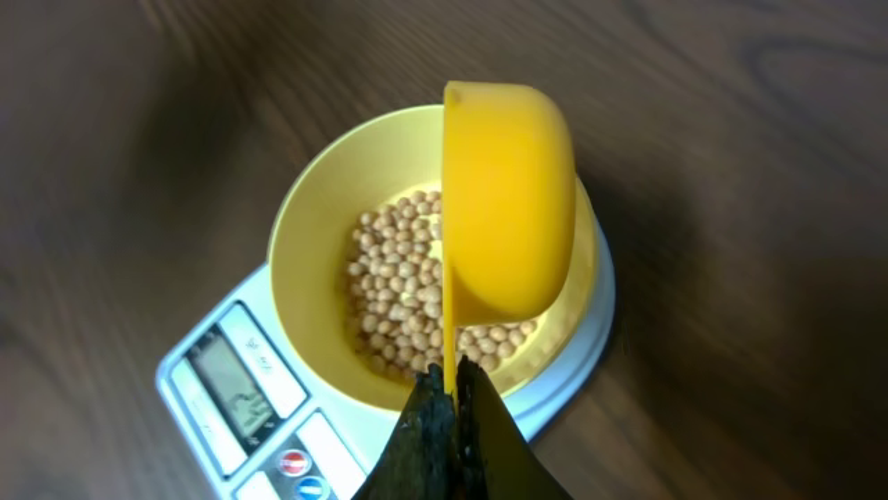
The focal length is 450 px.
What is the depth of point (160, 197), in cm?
29.8
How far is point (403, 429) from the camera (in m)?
0.071
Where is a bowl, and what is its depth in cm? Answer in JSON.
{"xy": [380, 161], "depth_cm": 19.6}
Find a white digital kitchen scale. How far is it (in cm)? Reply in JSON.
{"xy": [285, 439], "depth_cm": 20.5}
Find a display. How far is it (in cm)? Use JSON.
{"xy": [247, 410], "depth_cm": 21.4}
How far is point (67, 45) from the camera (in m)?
0.381
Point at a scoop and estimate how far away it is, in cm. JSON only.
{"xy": [507, 167], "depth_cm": 9.8}
